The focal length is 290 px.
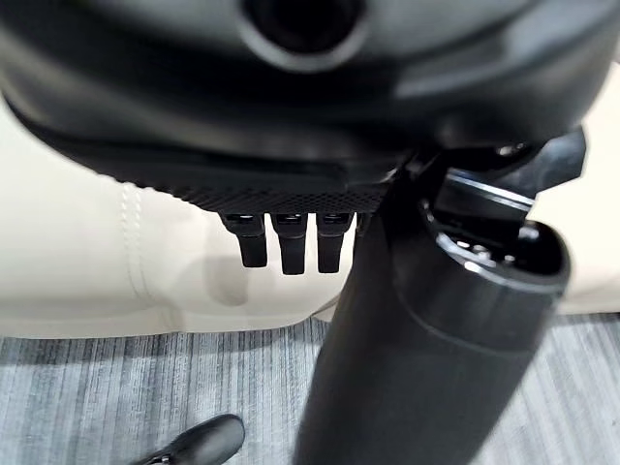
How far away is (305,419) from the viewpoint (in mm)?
105

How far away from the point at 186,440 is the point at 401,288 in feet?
2.037

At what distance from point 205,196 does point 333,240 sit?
80 mm

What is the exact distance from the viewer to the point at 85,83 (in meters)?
0.046

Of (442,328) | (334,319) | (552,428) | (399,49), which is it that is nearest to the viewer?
(399,49)

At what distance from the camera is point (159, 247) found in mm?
249

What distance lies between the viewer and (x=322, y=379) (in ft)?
0.301

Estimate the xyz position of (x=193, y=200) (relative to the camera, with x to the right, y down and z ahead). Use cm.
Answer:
(-3.6, -1.2, 8.1)

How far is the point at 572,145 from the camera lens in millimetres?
62

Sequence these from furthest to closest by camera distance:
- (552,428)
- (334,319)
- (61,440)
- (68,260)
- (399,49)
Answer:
(552,428) → (61,440) → (68,260) → (334,319) → (399,49)

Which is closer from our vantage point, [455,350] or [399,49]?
[399,49]

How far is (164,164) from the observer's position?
0.058 metres

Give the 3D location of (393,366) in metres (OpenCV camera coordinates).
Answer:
(0.017, 0.030, 0.071)

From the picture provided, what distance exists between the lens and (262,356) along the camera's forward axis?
614 millimetres

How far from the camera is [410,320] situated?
0.066m

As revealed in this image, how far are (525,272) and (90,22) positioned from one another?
0.084 meters

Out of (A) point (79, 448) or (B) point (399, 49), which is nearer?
(B) point (399, 49)

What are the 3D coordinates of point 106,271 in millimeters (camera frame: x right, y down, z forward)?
(-184, 24, 249)

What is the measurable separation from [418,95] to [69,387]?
0.732 metres

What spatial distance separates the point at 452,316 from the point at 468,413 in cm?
2.9

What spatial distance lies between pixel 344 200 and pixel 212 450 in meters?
0.605

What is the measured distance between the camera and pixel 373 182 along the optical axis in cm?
7.1

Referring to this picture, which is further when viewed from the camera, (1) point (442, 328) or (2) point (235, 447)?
(2) point (235, 447)
